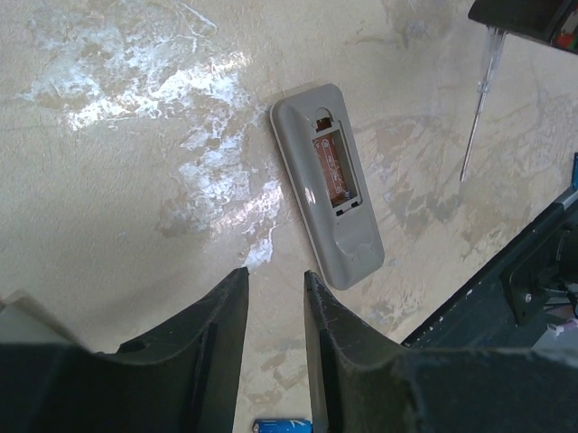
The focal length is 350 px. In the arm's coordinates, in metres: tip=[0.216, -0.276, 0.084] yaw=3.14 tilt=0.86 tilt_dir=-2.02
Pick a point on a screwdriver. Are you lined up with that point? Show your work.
Screwdriver: pixel (494, 38)
Where the gripper would land if lowered vertically: (224, 250)
Gap right in the image ≈ 0.192 m
Gap up in the image ≈ 0.148 m
Image right, in the arm's axes = (cos(yaw), sin(yaw)) = (cos(3.14), sin(3.14)) = (-1.000, 0.002)
Image up, in the arm's axes = (-sin(yaw), cos(yaw)) = (-0.002, -1.000)
Move = gap right × image right + gap up × image up = 0.192 × (-1.000, 0.002) + 0.148 × (-0.002, -1.000) = (-0.192, -0.148) m
New position = tip + move = (0.216, -0.276) + (-0.192, -0.148) = (0.024, -0.424) m
Distance to move = √((-0.192)² + (-0.148)²) = 0.242 m
Lined up (within 0.02 m)? 0.242 ≥ 0.02, so no
